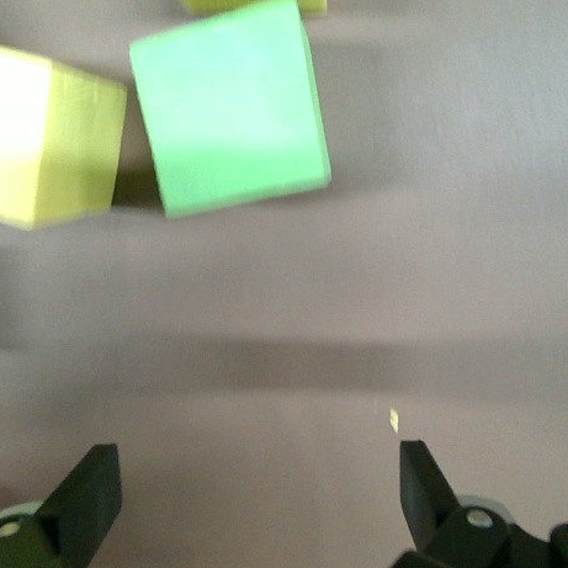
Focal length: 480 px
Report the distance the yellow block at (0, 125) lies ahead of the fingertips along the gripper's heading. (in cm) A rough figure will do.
2 cm along the approach axis.
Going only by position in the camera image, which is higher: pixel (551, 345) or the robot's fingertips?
In the camera image, pixel (551, 345) appears higher than the robot's fingertips.
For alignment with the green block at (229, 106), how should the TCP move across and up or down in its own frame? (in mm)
You'd move 10 mm to the left and 116 mm up.
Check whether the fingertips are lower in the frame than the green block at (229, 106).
Yes.
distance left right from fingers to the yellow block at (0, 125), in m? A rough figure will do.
Close to 0.09 m to the left.
